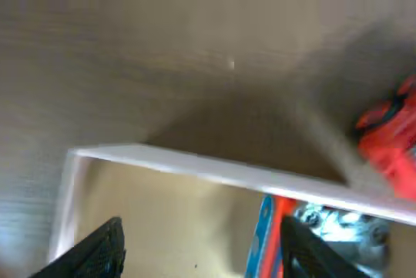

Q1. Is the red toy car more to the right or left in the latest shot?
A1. right

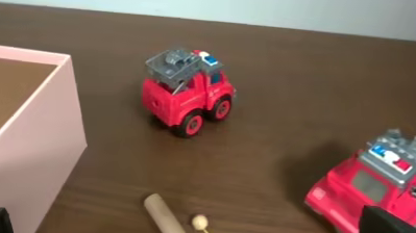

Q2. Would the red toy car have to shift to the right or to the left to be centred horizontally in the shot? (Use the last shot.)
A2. left

